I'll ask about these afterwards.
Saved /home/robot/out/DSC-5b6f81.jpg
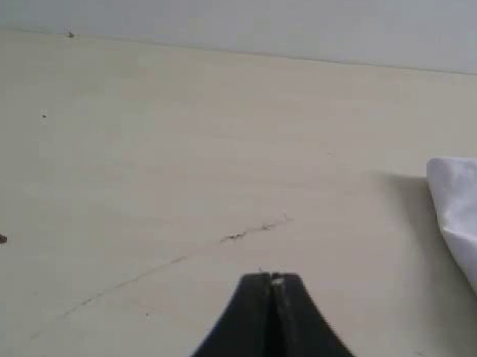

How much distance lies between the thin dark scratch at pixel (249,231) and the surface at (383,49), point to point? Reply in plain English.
The Euclidean distance from the thin dark scratch at pixel (249,231) to the surface at (383,49) measures 0.387m.
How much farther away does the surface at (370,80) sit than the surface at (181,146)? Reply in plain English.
The surface at (370,80) is more remote from the camera than the surface at (181,146) by 0.153m.
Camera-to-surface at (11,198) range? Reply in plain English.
The camera is separated from the surface at (11,198) by 0.408m.
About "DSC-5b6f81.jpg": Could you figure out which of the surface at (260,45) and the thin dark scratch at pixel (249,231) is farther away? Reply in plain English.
Between the surface at (260,45) and the thin dark scratch at pixel (249,231), the more distant from the lens is the surface at (260,45).
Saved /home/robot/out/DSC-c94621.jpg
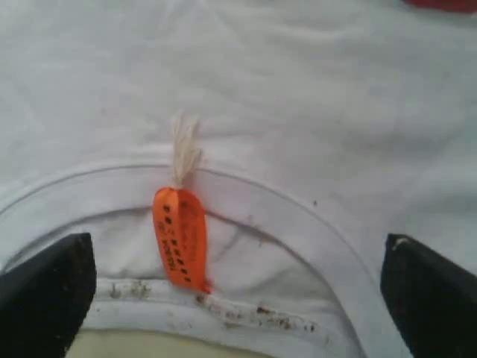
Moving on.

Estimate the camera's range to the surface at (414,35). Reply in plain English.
The distance between the camera and the surface at (414,35) comes out to 0.139m.
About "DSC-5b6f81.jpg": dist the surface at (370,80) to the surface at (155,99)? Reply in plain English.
The distance separating the surface at (370,80) and the surface at (155,99) is roughly 0.272m.
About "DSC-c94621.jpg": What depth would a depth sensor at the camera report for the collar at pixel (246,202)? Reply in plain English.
The depth at the collar at pixel (246,202) is 0.152m.
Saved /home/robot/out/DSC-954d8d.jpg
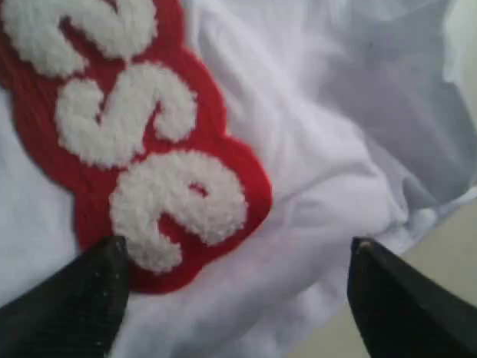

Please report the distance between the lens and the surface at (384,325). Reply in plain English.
The range from the camera to the surface at (384,325) is 0.098m.
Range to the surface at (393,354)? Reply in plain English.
The surface at (393,354) is at a depth of 0.093m.
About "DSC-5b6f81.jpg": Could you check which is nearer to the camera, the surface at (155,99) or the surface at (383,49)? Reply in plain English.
Weighing the surface at (155,99) against the surface at (383,49) for camera distance, the nearer is the surface at (155,99).
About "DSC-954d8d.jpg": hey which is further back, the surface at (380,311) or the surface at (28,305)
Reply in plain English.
Between the surface at (380,311) and the surface at (28,305), the greater distance from the camera belongs to the surface at (380,311).
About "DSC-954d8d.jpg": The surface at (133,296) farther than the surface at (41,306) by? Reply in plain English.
Relative to the surface at (41,306), the surface at (133,296) is further back by 0.057m.
